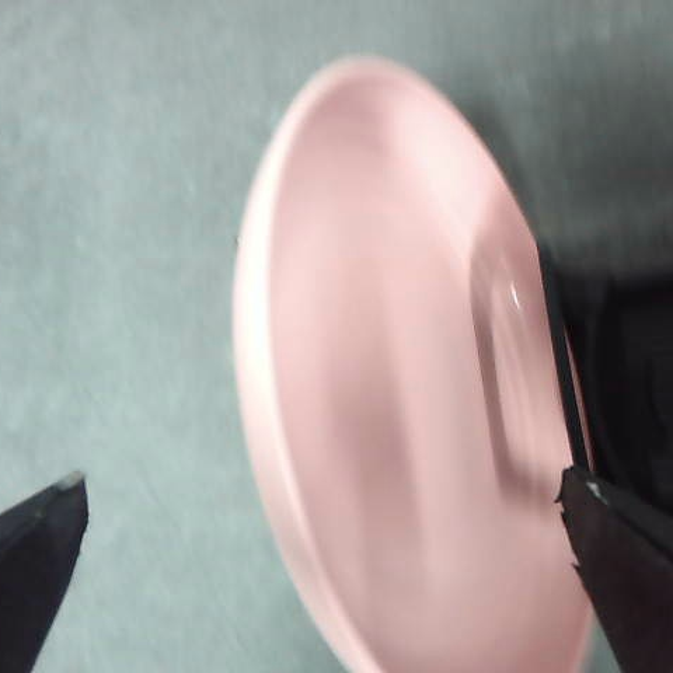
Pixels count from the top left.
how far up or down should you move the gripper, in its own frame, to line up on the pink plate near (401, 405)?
down 2.6 cm
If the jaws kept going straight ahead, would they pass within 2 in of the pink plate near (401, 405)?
yes
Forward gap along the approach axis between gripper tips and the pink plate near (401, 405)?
8.8 cm
